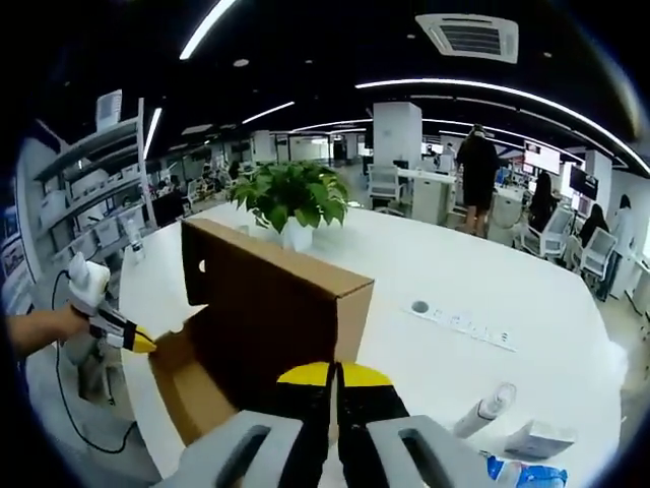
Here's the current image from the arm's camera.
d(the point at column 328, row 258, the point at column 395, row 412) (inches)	23.9
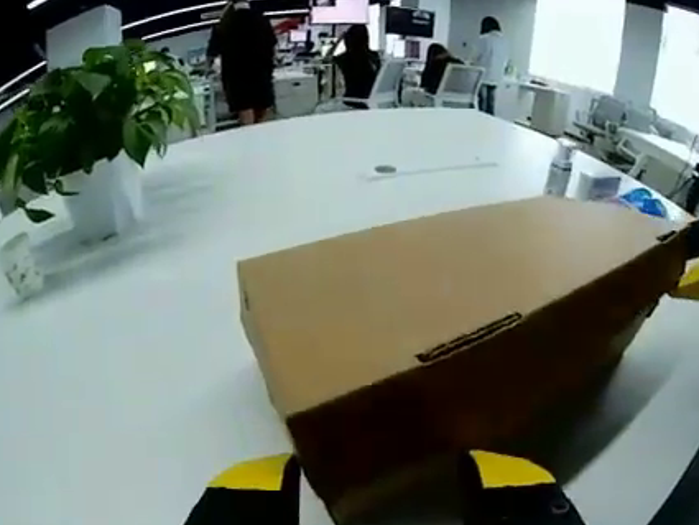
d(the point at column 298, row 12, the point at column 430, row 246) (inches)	283.6
